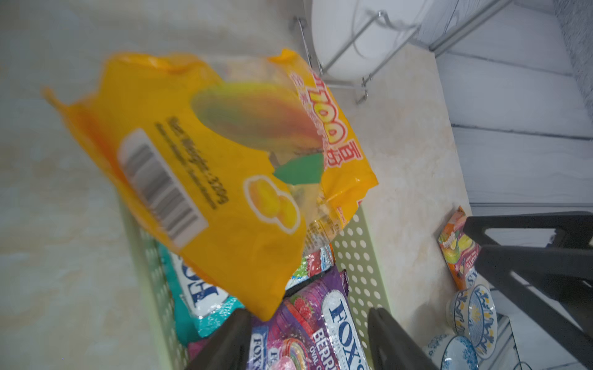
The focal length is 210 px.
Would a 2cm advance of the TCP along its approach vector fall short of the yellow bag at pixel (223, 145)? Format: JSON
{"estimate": true}
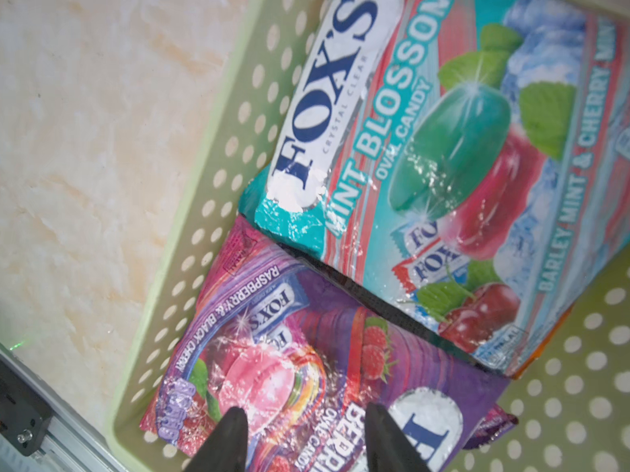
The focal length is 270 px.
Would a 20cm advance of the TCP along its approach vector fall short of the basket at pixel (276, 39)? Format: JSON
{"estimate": false}
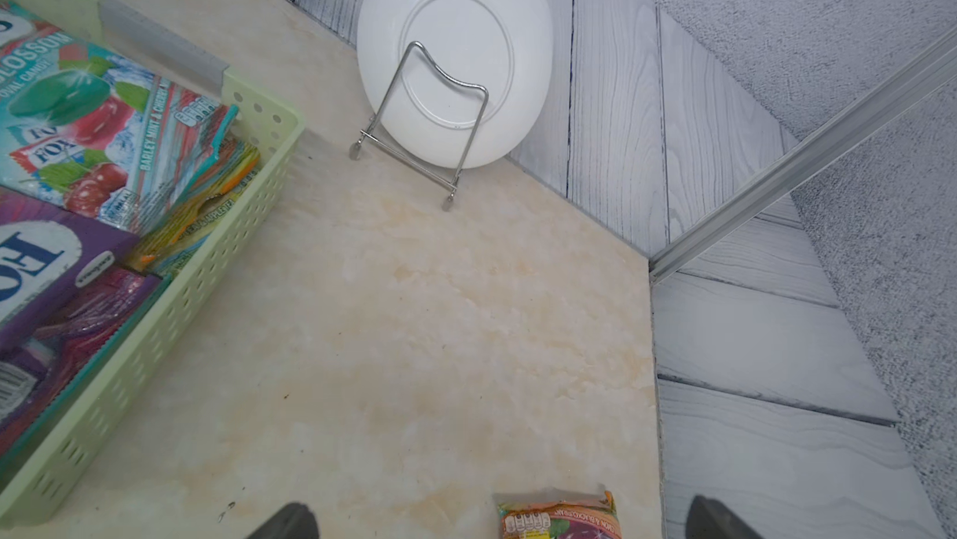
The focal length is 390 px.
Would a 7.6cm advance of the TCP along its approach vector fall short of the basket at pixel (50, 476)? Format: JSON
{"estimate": false}
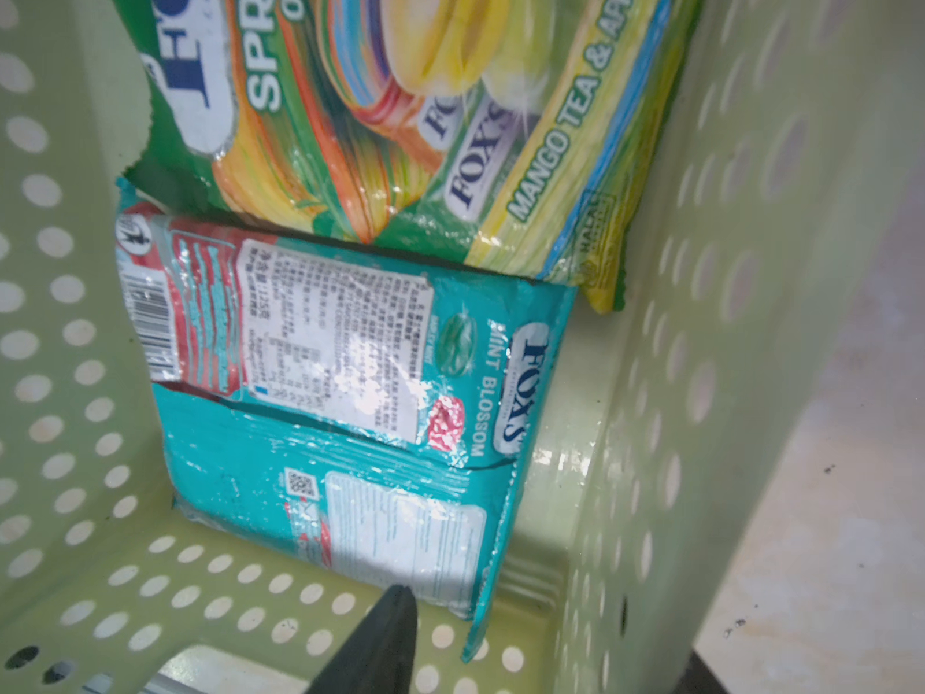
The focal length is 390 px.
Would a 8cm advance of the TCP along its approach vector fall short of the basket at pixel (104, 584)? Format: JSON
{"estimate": false}
